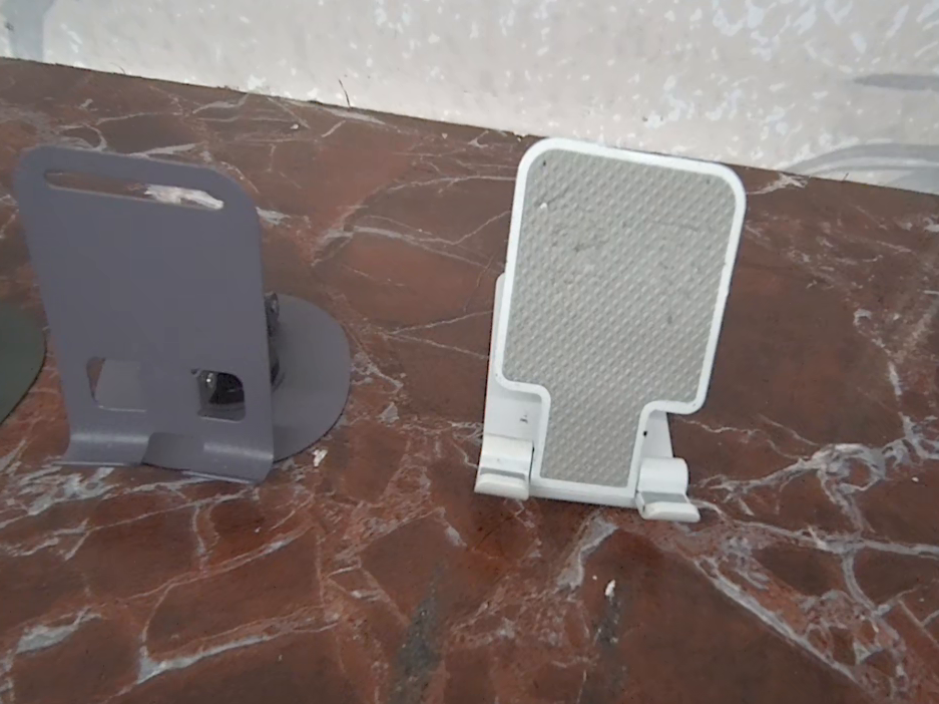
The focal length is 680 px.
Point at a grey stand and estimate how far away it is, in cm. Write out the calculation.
Position in the image: (203, 367)
Opposite edges: (161, 160), (221, 477)
Span in pixels = √((221 - 161)² + (477 - 160)²) = 323 px
Physical span ≈ 8.5 cm
Depth = focal length × physical span / span in pixels = 680 × 8.5 / 323 = 17.9 cm
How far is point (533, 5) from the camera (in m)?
0.390
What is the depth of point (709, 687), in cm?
19.2
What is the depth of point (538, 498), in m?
0.226
